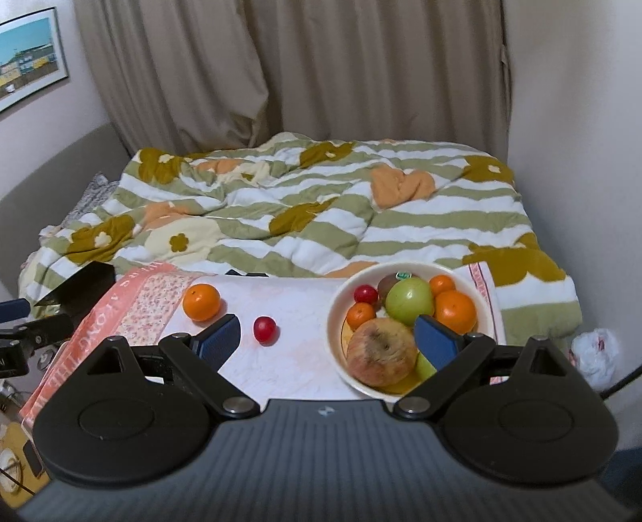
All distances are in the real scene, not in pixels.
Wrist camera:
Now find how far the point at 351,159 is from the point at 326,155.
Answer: 0.138 metres
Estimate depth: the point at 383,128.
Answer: 1.341 metres
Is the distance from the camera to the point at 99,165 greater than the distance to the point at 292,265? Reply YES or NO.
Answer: YES
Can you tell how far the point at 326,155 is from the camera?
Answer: 1.209 metres
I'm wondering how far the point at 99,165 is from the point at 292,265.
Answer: 1.425 metres
